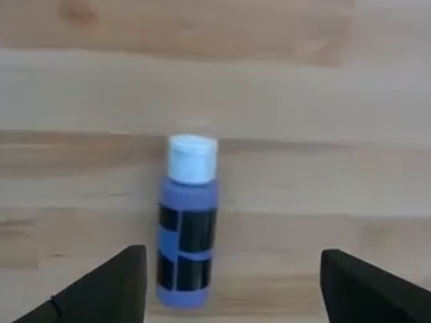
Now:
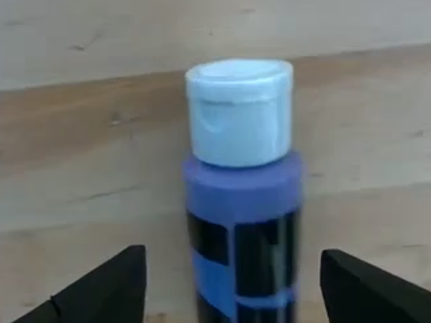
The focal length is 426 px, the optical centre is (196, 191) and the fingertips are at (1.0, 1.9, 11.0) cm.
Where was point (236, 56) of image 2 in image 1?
[192, 133]
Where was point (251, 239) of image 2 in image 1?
[190, 219]
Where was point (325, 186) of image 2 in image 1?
[235, 207]
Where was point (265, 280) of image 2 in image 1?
[194, 243]
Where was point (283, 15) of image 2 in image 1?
[218, 117]
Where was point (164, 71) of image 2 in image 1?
[158, 135]
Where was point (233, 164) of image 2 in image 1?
[185, 181]
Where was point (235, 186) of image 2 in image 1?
[184, 192]
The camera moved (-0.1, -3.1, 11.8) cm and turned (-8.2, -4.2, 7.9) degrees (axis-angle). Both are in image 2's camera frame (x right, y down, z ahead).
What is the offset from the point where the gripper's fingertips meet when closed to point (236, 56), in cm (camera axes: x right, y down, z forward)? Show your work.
Match in image 1: (192, 133)
Lens distortion: small, but there's too little parallax to triangulate reliably
Estimated depth ≈ 12.0 cm
Right of the camera = (x - centre x) · depth / focal length = (236 - 196) · 12.0 / 426 = 1.1 cm
Down from the camera = (y - centre y) · depth / focal length = (56 - 191) · 12.0 / 426 = -3.8 cm
Offset = (right, down, depth) - fingertips = (1.1, -3.8, 12.0) - (1.0, 1.9, 11.0) = (0.1, -5.7, 1.0) cm
If I closed now, would that point be between the fingertips? no
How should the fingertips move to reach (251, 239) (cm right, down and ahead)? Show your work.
Match in image 1: (190, 219)
Lens distortion: small
Without the rotation = (190, 219) rotated by (8.2, 4.2, -7.9) degrees = (221, 156)
Disparity in y = 156 - 239 = -83 px
Pixels from centre = 156 - 191 = -35 px
Depth = (focal length · move down - pixels from centre · move ahead) / disparity = (426 · (-3.1) - (-35) · 11.8) / (-83) = (-1320.6 - (-413)) / (-83) = -907.6 / (-83) = 10.9 cm
Right of the camera = (x - centre x) · depth / focal length = (251 - 196) · 10.9 / 426 = 1.4 cm
Down from the camera = (y - centre y) · depth / focal length = (239 - 191) · 10.9 / 426 = 1.2 cm
Offset = (right, down, depth) - fingertips = (1.4, 1.2, 10.9) - (1.0, 1.9, 11.0) = (0.4, -0.7, -0.1) cm
If I closed now, would that point be between the fingertips? yes
